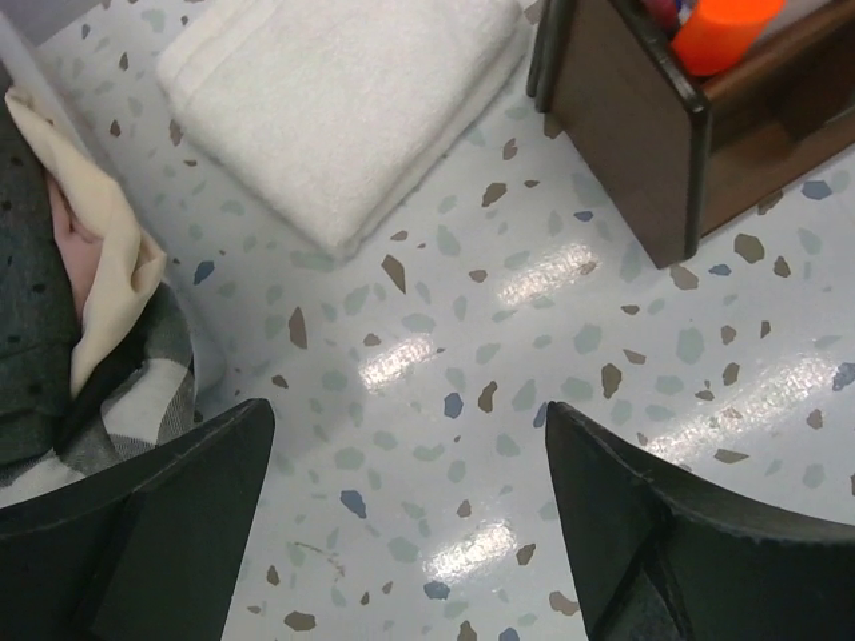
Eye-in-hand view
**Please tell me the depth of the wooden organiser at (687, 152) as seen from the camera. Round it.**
0.20 m

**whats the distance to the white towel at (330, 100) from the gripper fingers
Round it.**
0.23 m

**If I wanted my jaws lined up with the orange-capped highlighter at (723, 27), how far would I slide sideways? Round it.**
0.10 m right

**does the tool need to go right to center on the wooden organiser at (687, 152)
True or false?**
True

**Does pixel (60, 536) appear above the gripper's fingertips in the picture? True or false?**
False

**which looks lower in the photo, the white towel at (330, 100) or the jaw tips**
The jaw tips

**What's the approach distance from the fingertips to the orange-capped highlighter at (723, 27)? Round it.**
0.10 m

